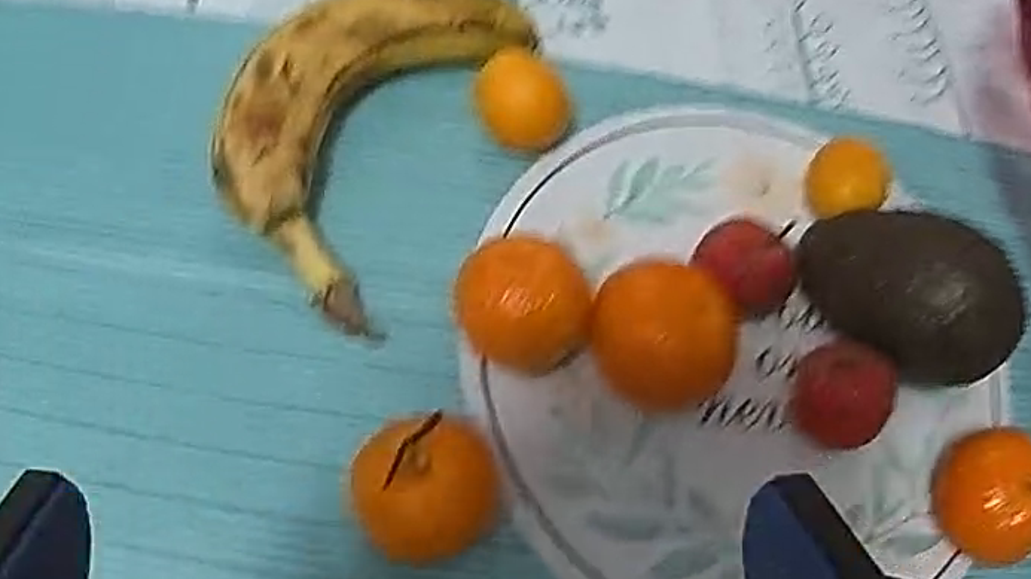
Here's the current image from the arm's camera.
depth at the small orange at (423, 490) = 0.223 meters
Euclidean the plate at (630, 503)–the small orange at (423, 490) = 0.071 meters
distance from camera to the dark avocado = 0.250 meters
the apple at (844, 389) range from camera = 0.248 meters
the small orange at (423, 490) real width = 0.038 meters
